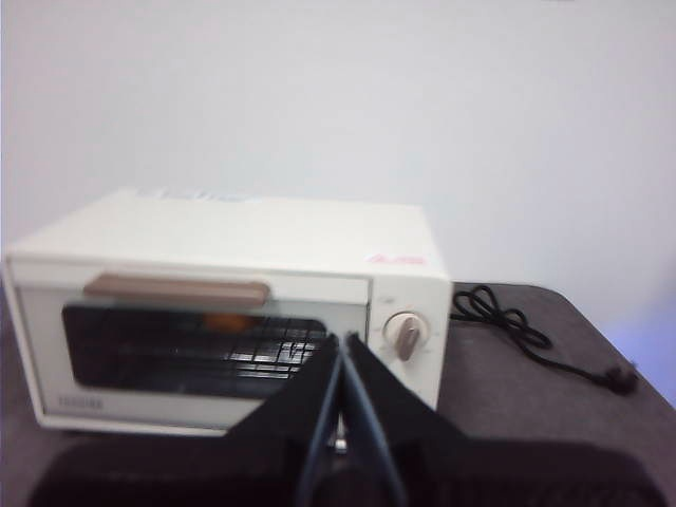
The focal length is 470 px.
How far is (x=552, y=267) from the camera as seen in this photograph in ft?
2.796

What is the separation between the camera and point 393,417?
0.283 feet

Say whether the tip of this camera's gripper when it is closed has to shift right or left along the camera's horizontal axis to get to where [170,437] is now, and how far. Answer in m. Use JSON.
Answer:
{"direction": "left", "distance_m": 0.021}

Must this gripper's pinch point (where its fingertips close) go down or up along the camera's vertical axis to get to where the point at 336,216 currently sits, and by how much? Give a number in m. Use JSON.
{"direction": "up", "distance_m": 0.065}

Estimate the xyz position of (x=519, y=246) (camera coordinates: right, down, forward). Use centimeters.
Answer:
(30.3, -0.9, 83.8)

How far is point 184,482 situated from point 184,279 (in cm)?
33.6

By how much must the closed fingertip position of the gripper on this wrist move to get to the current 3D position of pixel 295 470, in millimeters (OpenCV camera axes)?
(-7, 4, -68)

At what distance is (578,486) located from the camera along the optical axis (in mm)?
54

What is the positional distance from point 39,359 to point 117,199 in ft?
0.606

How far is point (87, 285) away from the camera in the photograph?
0.356 meters

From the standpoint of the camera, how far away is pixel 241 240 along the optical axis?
1.384ft

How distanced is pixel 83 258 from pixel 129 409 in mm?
149

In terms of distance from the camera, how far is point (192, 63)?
0.710 meters

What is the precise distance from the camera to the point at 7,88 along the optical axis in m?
0.715

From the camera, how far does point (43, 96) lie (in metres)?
0.721

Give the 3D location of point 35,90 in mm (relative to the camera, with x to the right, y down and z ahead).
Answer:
(-468, -243, 717)

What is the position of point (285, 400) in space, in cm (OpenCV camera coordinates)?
(-1.2, 2.9, 9.1)

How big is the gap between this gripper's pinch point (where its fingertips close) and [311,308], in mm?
253

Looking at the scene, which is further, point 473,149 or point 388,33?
point 473,149

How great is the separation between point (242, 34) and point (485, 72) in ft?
1.201

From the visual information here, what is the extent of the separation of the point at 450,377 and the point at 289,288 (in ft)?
0.997

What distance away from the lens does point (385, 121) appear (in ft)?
2.461

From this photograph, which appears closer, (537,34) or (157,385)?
(157,385)

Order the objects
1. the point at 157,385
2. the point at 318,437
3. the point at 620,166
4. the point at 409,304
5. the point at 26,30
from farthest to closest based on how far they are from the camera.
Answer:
the point at 620,166 > the point at 26,30 > the point at 157,385 > the point at 409,304 > the point at 318,437

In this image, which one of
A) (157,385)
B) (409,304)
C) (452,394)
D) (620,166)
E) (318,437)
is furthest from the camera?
(620,166)

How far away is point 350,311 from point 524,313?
1.583 ft

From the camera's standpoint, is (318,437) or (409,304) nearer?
(318,437)
